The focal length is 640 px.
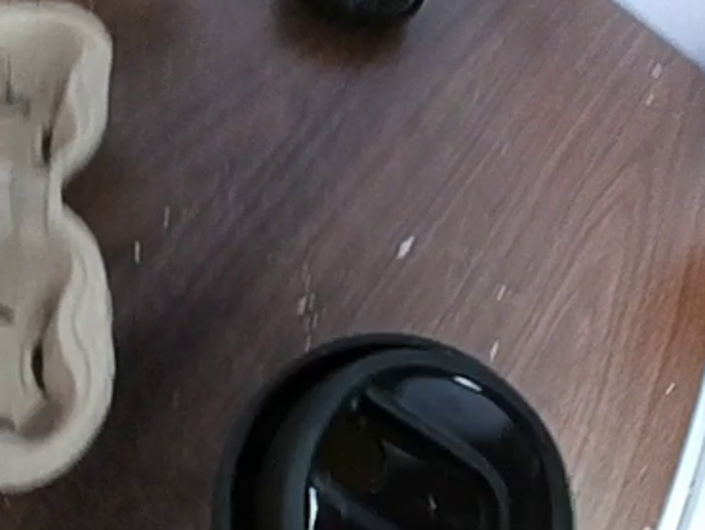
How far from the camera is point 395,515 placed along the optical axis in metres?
0.124

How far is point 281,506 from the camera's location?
11.8 cm

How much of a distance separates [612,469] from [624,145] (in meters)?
0.222

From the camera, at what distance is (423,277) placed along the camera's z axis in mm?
302

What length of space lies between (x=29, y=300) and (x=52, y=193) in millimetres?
46

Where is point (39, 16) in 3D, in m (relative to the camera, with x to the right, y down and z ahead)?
(-0.144, -0.116, 0.258)

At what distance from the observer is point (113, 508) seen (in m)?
0.215

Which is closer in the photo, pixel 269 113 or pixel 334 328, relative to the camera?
pixel 334 328

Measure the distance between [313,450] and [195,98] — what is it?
23.9 cm

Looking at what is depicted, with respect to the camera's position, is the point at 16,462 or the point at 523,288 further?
the point at 523,288

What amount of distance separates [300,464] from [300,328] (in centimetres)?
15.0

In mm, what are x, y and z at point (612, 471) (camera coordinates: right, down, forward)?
(126, 98, 281)

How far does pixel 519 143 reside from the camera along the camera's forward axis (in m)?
0.367

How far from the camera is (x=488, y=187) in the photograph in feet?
1.121

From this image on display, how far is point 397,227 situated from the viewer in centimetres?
31.2

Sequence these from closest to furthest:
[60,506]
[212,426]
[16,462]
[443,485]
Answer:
1. [443,485]
2. [16,462]
3. [60,506]
4. [212,426]

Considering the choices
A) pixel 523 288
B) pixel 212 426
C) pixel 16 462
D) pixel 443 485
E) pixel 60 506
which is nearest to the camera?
pixel 443 485

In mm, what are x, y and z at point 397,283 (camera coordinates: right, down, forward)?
(21, 8, 296)

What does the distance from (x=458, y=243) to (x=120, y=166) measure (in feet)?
0.549

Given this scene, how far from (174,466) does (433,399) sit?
0.134m

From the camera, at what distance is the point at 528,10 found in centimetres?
44.6

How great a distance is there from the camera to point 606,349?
12.34 inches

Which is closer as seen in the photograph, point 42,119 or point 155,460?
point 155,460
